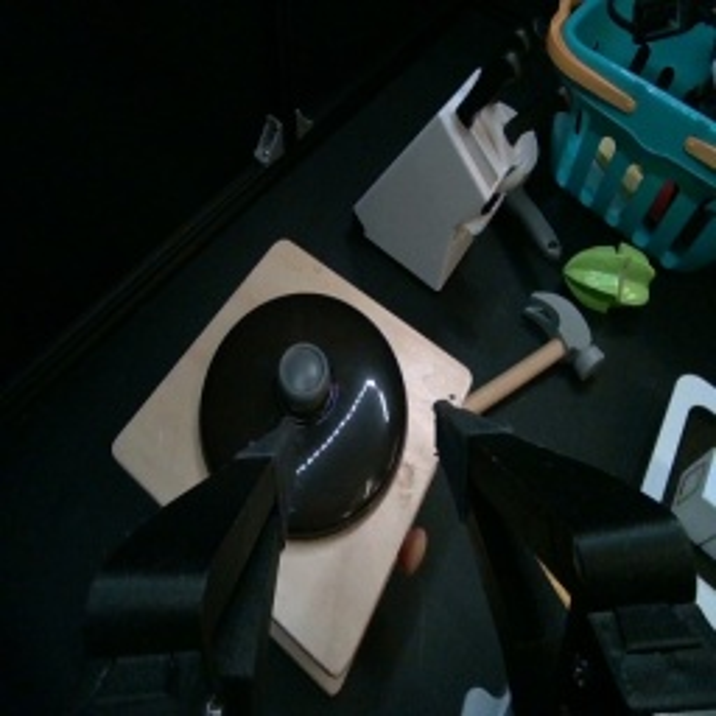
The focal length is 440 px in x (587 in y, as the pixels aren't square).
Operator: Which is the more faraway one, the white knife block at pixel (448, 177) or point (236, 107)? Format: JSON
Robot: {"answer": "point (236, 107)"}
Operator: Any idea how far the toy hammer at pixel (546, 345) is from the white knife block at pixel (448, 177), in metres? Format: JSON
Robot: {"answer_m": 0.148}
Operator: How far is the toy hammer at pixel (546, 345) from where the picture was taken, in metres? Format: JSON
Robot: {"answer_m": 0.407}
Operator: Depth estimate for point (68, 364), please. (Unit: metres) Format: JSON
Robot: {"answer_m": 0.399}
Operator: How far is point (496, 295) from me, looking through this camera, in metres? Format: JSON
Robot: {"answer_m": 0.454}
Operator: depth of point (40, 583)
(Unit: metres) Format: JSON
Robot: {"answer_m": 0.327}
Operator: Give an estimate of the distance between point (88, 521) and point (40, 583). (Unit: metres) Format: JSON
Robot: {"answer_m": 0.043}
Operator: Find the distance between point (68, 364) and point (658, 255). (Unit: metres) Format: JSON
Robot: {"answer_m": 0.598}
